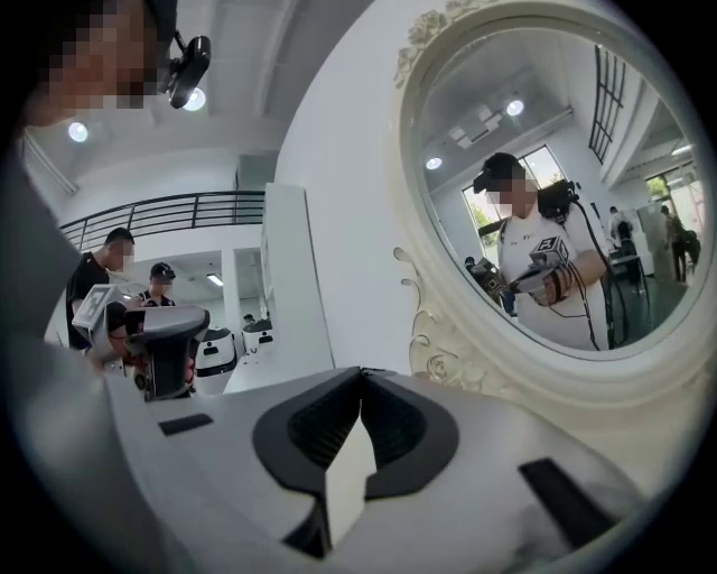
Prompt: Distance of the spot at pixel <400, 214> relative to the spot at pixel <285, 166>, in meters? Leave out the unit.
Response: 2.161

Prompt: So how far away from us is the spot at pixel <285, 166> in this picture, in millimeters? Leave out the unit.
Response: 1722

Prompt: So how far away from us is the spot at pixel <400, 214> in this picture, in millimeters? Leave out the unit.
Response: 296

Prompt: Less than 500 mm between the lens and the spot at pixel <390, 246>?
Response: yes

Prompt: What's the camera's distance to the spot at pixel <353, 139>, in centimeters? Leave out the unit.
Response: 49.6

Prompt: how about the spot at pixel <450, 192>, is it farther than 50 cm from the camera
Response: no

